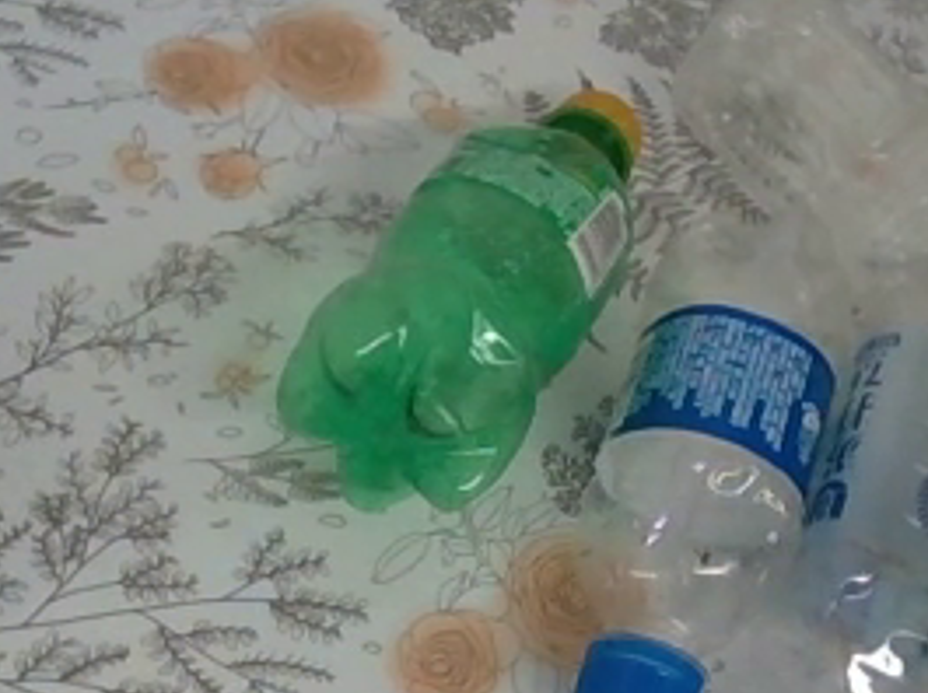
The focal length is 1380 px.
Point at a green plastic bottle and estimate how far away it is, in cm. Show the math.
Position in the image: (425, 358)
Edge pixels: (383, 238), (572, 352)
Apparent size = sqrt((572 - 383)^2 + (352 - 238)^2) = 221 px
Physical size: about 5.6 cm
Depth = focal length * physical size / apparent size = 1380 * 5.6 / 221 = 35.0 cm
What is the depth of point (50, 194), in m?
0.389
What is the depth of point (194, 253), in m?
0.394
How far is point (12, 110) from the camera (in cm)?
39.7
